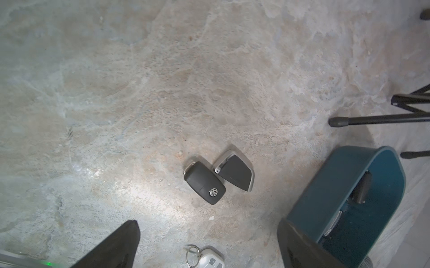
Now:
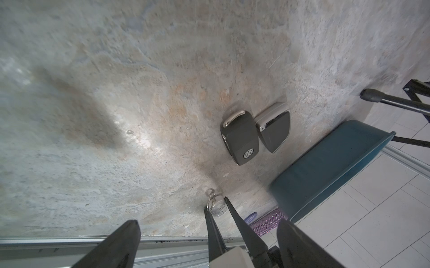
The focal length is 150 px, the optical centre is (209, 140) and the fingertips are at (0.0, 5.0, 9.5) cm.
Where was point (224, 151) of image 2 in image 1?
[198, 195]
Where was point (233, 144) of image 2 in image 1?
[195, 186]
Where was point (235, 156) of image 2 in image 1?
[202, 196]
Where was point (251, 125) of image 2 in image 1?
[203, 170]
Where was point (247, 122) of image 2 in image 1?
[198, 168]
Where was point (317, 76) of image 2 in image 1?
[255, 126]
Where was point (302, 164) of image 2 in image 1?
[304, 202]
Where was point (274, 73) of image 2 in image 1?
[212, 134]
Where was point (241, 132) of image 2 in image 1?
[197, 176]
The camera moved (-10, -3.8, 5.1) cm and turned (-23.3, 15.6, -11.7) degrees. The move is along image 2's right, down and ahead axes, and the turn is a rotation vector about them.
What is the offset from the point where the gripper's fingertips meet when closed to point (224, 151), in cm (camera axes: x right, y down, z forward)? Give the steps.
In image 1: (198, 195)
Lens distortion: small
With the camera's turn undone = (198, 195) rotated by (23.3, -15.6, 11.7) degrees = (152, 126)
Shift in x = 152 − 224 = -72 px
Pixels from centre = 152 − 209 = -57 px
Depth = (focal length × move right − pixels from centre × move ahead) ÷ shift = (150 × (-10) − (-57) × 5.1) ÷ (-72) = (-1500 − (-290.7)) ÷ (-72) = -1209.3 ÷ (-72) = 16.8 cm
Right of the camera = (x − centre x) × depth ÷ focal length = (224 − 209) × 16.8 ÷ 150 = 1.7 cm
Down from the camera = (y − centre y) × depth ÷ focal length = (151 − 140) × 16.8 ÷ 150 = 1.2 cm
Offset = (right, down, depth) − fingertips = (1.7, 1.2, 16.8) − (0.0, 5.0, 9.5) = (1.7, -3.8, 7.3) cm
Between the fingers? no
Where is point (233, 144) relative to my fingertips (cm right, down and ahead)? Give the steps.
In image 1: (195, 186)
Lens distortion: small
With the camera's turn undone = (195, 186) rotated by (23.3, -15.6, 11.7) degrees = (149, 116)
Shift in x = 149 − 233 = -84 px
Pixels from centre = 149 − 209 = -60 px
Depth = (focal length × move right − pixels from centre × move ahead) ÷ shift = (150 × (-10) − (-60) × 5.1) ÷ (-84) = (-1500 − (-306)) ÷ (-84) = -1194 ÷ (-84) = 14.2 cm
Right of the camera = (x − centre x) × depth ÷ focal length = (233 − 209) × 14.2 ÷ 150 = 2.3 cm
Down from the camera = (y − centre y) × depth ÷ focal length = (144 − 140) × 14.2 ÷ 150 = 0.4 cm
Offset = (right, down, depth) − fingertips = (2.3, 0.4, 14.2) − (0.0, 5.0, 9.5) = (2.3, -4.6, 4.7) cm
Between the fingers? no
